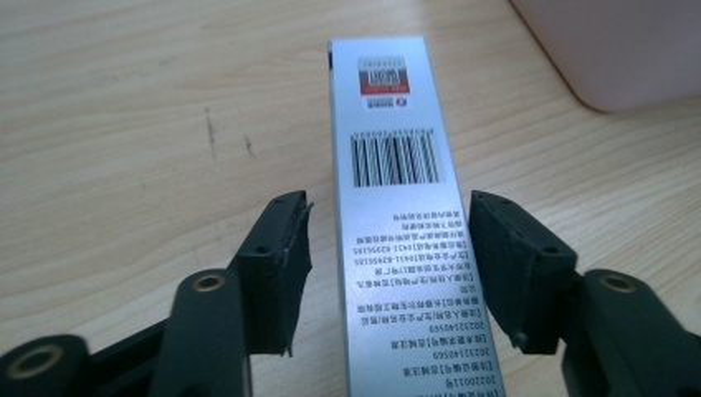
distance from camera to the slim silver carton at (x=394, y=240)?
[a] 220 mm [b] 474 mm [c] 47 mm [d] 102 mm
[d] 102 mm
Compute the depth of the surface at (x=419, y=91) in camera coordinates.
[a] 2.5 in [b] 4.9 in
[b] 4.9 in
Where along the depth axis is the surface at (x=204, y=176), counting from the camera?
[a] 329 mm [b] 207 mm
[b] 207 mm
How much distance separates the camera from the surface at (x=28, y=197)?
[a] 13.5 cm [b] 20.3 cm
[b] 20.3 cm
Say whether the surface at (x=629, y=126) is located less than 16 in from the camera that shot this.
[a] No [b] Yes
[b] Yes
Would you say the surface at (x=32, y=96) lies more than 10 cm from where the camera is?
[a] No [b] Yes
[b] Yes
